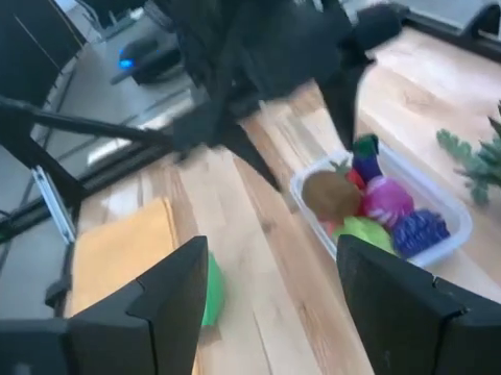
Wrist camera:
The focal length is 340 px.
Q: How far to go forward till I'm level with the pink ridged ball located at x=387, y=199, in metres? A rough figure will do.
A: 0.23
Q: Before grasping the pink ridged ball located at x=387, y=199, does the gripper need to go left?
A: no
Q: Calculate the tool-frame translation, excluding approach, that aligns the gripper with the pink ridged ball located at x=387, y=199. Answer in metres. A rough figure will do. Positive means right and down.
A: (0.14, 0.08)
